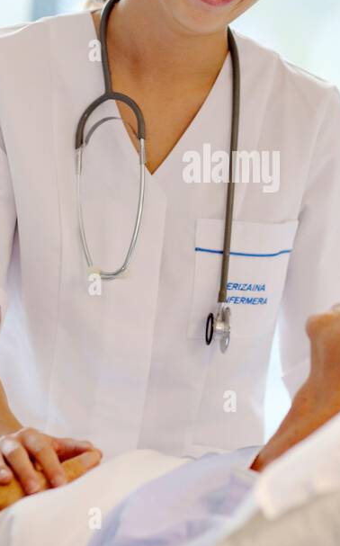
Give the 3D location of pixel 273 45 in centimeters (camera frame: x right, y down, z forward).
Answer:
(26, -57, 283)

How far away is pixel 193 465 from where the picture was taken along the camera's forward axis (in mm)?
1232

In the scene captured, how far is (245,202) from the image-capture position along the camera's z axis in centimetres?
169

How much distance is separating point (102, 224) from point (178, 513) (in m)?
0.59

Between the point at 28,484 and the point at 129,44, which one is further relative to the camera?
the point at 129,44

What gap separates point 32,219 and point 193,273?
243 millimetres

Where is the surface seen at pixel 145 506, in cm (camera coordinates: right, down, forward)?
(-2, 23, 115)

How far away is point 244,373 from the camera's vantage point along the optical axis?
1.71 m

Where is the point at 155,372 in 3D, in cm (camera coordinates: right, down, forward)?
(-2, 14, 167)

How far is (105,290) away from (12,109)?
29 centimetres

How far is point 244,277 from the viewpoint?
5.47 feet

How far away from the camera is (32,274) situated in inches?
65.7

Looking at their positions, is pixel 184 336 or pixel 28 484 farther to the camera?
pixel 184 336

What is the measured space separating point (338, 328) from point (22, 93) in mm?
686

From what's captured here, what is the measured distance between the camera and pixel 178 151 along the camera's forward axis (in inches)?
65.9

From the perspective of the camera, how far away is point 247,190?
66.5 inches

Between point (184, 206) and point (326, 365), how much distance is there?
1.73ft

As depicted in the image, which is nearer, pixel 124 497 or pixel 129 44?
pixel 124 497

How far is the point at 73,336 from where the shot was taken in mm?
1663

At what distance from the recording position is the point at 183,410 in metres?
1.68

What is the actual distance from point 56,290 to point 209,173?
0.92 ft
